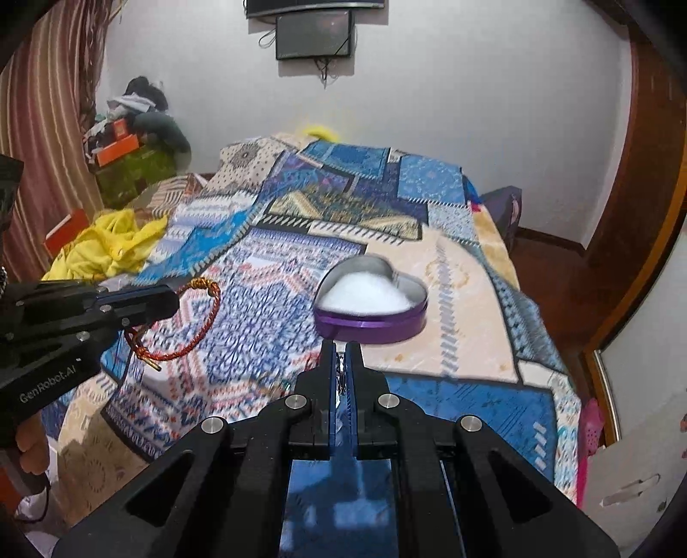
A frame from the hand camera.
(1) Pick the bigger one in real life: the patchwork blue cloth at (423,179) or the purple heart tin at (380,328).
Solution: the patchwork blue cloth
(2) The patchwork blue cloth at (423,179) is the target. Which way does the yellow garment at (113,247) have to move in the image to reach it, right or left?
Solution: right
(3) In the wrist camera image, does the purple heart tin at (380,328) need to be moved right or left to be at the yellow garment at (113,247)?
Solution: left
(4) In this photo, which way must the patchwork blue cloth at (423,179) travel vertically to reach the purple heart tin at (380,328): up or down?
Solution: down
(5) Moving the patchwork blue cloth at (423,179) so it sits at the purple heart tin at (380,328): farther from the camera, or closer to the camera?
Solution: closer
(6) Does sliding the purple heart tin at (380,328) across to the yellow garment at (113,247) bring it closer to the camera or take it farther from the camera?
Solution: farther
